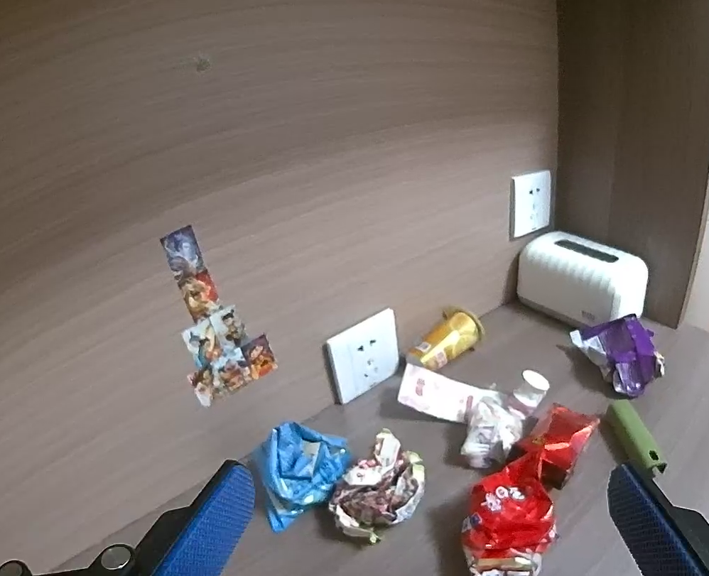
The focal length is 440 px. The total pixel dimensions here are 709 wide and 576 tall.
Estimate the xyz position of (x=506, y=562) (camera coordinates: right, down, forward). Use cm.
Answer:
(10.1, 19.1, 24.6)

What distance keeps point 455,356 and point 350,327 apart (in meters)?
0.130

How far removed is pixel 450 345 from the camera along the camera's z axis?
484 mm

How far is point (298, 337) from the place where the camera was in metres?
0.421

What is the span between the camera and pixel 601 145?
501 millimetres

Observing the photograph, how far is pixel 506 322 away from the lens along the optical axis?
0.567 m

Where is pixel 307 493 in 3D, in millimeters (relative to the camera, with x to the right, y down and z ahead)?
(-43, 165, 329)

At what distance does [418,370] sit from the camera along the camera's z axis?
44.8cm

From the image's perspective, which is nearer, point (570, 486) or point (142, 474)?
point (570, 486)

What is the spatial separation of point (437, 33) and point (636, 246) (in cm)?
38.3

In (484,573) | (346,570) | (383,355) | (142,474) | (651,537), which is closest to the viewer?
(651,537)

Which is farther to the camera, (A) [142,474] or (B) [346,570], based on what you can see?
(A) [142,474]

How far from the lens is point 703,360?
42.1 centimetres

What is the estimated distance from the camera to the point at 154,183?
300 mm

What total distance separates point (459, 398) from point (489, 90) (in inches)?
13.90

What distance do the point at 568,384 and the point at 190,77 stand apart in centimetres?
47.7

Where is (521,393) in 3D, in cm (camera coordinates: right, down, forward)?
(16.5, 10.3, 40.1)

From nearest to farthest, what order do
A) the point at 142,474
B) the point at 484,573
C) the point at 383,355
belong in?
the point at 484,573
the point at 142,474
the point at 383,355

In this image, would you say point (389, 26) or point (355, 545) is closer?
point (355, 545)

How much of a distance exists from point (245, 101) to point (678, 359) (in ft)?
1.820

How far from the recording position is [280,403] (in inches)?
17.03

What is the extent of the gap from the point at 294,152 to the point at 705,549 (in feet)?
1.206

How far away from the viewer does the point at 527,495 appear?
10.84 inches
